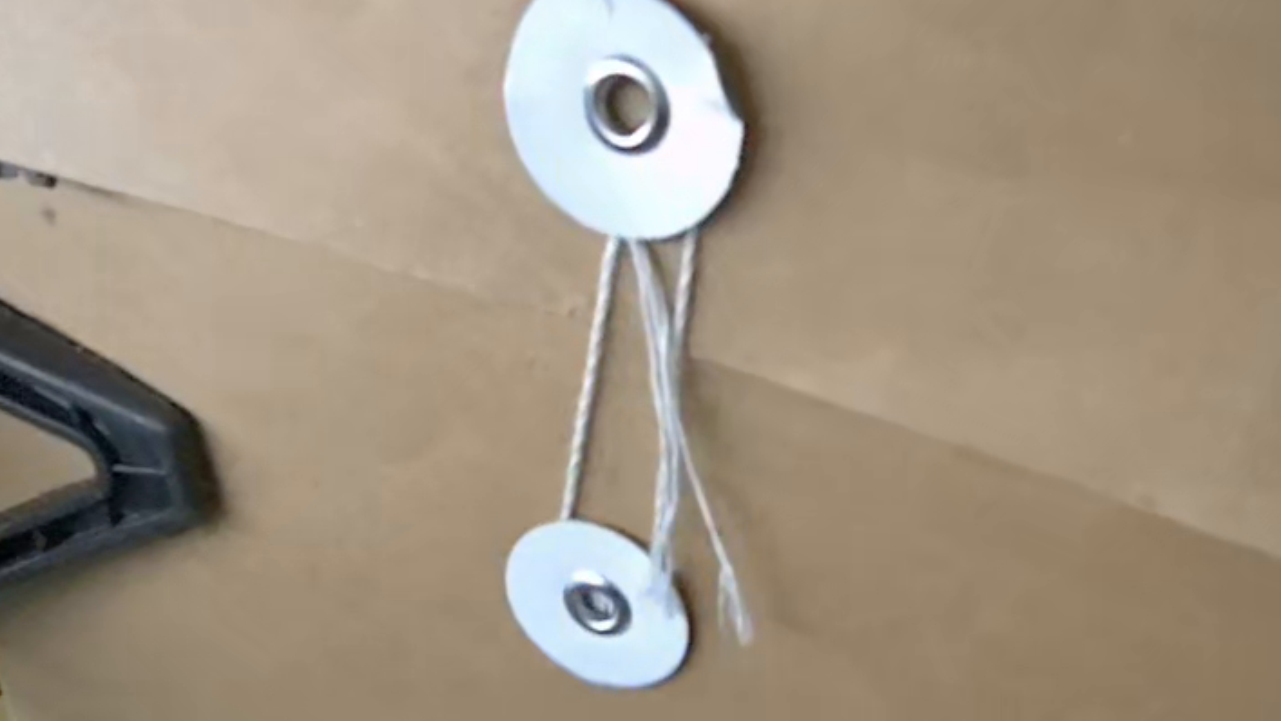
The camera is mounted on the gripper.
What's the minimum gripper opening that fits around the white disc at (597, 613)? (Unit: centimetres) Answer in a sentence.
That'd be about 2.2 centimetres.

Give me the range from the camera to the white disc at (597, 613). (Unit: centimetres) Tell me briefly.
Estimated at 13.9 centimetres.

